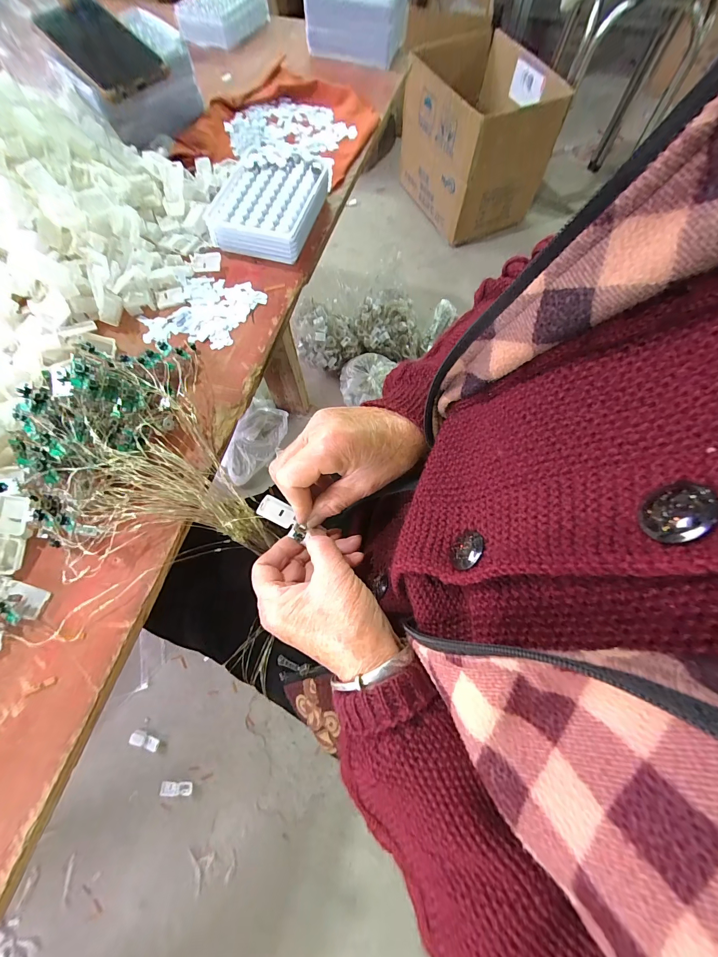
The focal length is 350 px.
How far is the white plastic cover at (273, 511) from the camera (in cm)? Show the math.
Opposite edges: (259, 503), (295, 521)
Physical size ≈ 3.1 cm
Size in the image = √((295 − 259)² + (521 − 503)²) = 40 px
Distance = focal length × physical size / size in the image = 350 × 3.1 / 40 = 27.1 cm
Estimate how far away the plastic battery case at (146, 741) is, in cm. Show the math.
Opposite edges: (130, 735), (160, 745)
Physical size ≈ 6.0 cm
Size in the image = √((160 − 130)² + (745 − 735)²) = 32 px
Distance = focal length × physical size / size in the image = 350 × 6.0 / 32 = 65.6 cm
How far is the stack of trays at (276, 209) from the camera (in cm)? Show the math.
Opposite edges: (209, 209), (322, 209)
Physical size ≈ 12.3 cm
Size in the image = 322 − 209 = 113 px
Distance = focal length × physical size / size in the image = 350 × 12.3 / 113 = 38.1 cm
